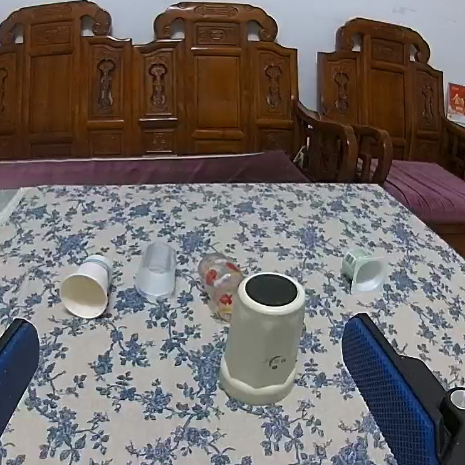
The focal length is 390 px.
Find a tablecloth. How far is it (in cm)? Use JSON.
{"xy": [193, 445], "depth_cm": 34.2}
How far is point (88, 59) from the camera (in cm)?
150.6
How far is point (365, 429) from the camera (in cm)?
34.8
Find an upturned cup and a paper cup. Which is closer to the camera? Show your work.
Upturned cup: at (263, 338), depth ~ 35.6 cm
Paper cup: at (84, 288), depth ~ 51.1 cm
Depths: 35.6 < 51.1
Answer: upturned cup
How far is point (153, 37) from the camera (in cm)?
152.5
